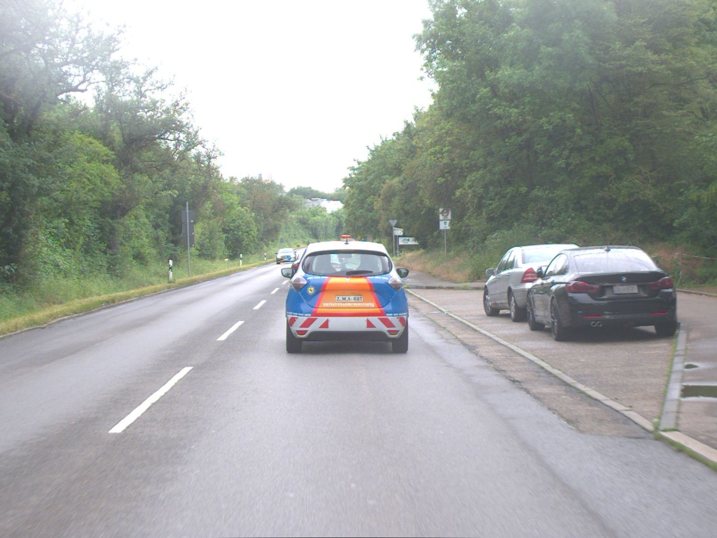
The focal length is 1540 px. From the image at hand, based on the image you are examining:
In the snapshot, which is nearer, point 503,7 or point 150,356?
point 150,356

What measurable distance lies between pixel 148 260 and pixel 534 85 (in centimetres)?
2932

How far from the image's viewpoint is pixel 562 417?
14062 mm

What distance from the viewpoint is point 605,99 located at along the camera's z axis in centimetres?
5324

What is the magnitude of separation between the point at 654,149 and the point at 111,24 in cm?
2190

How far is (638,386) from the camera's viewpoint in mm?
16685

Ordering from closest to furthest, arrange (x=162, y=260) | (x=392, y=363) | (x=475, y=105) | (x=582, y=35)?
1. (x=392, y=363)
2. (x=582, y=35)
3. (x=475, y=105)
4. (x=162, y=260)

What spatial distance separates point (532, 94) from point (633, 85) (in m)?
6.41

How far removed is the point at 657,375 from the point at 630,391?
1557 mm

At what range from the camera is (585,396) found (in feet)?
52.6

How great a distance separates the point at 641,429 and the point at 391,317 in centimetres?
729

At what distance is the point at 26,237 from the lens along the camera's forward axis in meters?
43.6

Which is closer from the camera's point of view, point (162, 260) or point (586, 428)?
point (586, 428)

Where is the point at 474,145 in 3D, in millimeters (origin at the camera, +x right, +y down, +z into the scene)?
(4546, -4794, 60283)

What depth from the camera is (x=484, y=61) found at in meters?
55.6

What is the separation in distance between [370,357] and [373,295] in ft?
2.72

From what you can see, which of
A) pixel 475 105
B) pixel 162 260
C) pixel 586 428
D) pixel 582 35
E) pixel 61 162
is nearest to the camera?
pixel 586 428

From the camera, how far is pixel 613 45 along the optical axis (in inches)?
2162

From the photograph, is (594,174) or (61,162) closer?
(61,162)

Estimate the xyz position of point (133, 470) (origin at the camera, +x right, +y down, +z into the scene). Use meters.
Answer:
(-1.52, 1.35, 10.35)

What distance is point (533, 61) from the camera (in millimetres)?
53185

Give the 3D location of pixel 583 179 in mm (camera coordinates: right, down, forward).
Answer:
(8087, -3220, 55404)

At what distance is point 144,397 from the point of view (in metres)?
15.4
